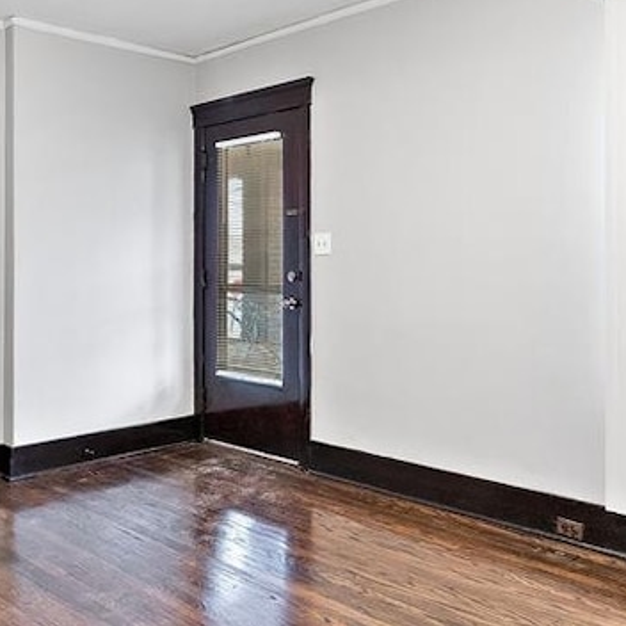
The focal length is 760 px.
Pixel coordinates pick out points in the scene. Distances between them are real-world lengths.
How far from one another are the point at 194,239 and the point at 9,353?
4.86 feet

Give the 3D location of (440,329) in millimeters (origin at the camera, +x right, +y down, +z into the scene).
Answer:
(633, 78, 3854)

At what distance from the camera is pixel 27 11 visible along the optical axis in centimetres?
410

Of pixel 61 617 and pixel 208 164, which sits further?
pixel 208 164

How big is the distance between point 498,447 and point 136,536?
5.61ft

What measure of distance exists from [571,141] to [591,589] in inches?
71.5

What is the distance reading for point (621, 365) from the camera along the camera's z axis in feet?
10.3

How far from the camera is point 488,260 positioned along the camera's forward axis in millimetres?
3647

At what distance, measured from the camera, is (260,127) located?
4.72m

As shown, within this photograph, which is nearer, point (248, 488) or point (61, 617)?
point (61, 617)

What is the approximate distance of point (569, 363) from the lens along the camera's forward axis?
3394mm

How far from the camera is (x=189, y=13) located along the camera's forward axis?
4210 millimetres

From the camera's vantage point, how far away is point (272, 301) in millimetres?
4735

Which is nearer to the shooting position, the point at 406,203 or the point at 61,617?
the point at 61,617

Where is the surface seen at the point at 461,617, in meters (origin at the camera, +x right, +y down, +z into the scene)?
(0.50, 1.04, 2.71)

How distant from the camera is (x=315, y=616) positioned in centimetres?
270

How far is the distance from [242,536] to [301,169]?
6.99 ft

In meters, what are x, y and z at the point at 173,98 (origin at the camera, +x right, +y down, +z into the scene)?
(-0.96, -1.47, 5.06)

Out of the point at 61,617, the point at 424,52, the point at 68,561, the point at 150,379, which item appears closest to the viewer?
the point at 61,617

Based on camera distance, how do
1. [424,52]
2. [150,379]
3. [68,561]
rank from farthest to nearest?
[150,379] > [424,52] > [68,561]

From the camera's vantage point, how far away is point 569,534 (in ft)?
11.2

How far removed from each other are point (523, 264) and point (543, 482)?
3.21 ft

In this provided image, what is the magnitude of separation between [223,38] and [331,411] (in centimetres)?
243
